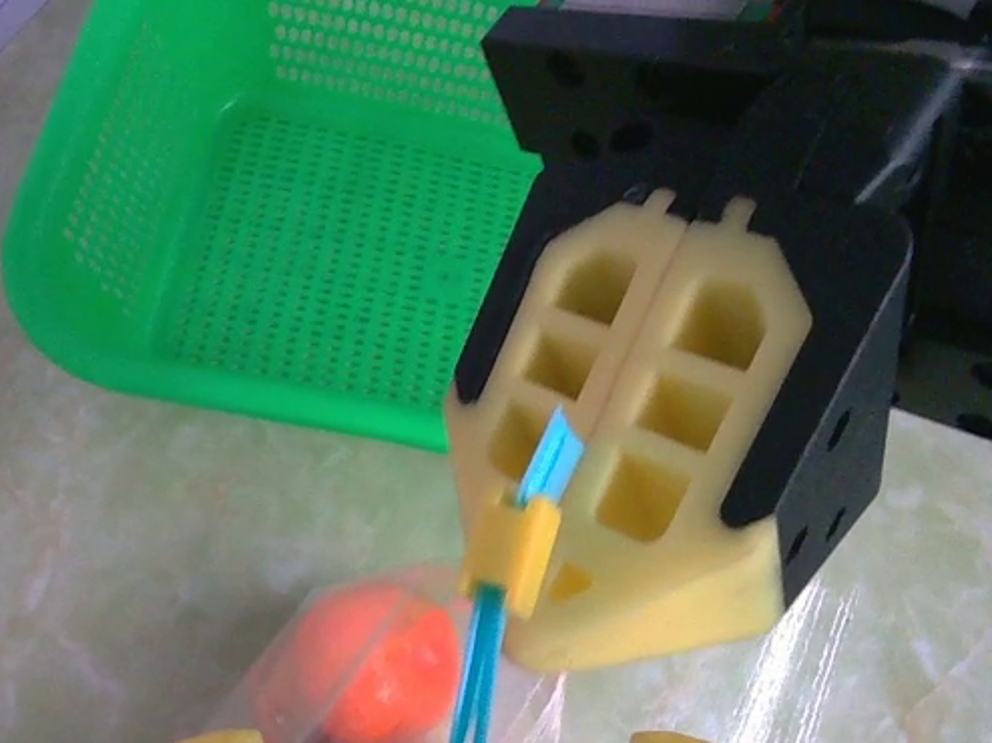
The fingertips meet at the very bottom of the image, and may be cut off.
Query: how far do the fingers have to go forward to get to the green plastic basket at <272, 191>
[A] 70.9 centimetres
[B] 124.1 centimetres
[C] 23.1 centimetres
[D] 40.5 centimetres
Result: [D] 40.5 centimetres
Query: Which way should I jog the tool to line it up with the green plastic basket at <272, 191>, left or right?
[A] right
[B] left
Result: [B] left
